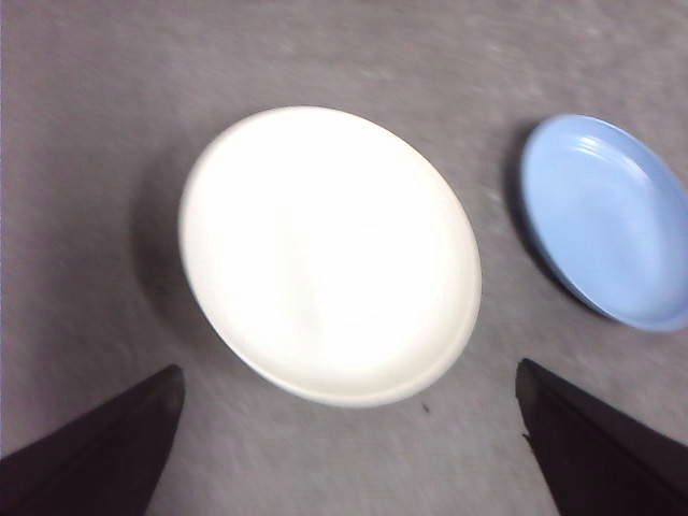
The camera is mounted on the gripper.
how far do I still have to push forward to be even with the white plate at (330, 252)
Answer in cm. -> 21.8 cm
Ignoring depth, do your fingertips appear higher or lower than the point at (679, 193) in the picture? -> Lower
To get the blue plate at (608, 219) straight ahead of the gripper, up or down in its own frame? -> Down
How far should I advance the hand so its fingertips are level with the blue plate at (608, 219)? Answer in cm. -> 33.2 cm
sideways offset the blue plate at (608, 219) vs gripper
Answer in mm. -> 236 mm to the right
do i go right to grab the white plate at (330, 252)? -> No
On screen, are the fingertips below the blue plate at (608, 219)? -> Yes
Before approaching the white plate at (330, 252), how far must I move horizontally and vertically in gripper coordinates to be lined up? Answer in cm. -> 1.6 cm to the left and 4.5 cm down
